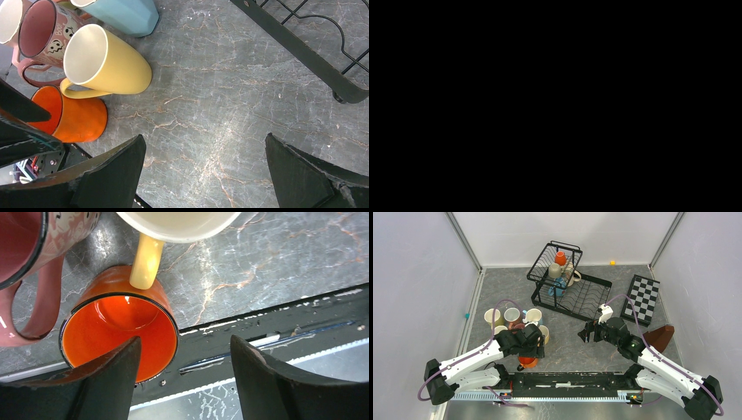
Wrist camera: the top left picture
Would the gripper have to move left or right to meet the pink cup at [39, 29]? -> left
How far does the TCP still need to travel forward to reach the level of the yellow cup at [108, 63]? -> 0.130m
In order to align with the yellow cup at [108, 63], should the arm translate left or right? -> left
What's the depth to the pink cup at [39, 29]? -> 0.288m
